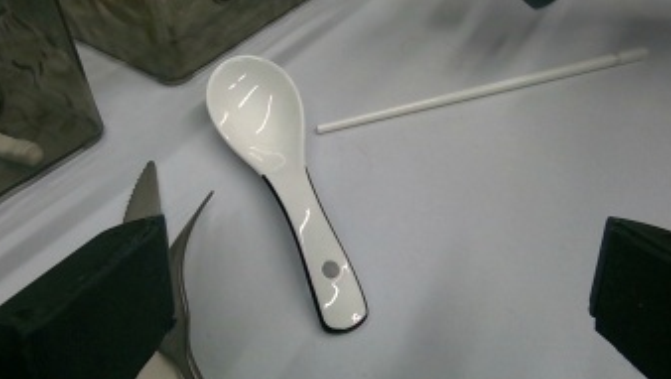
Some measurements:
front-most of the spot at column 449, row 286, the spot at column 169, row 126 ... The spot at column 449, row 286.
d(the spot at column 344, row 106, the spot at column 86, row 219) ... 13.1 centimetres.
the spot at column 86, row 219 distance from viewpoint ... 16.8 centimetres.
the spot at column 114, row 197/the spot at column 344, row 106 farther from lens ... The spot at column 344, row 106.
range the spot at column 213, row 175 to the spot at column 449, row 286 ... 10.9 centimetres.
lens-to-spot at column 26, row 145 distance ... 16.8 centimetres.
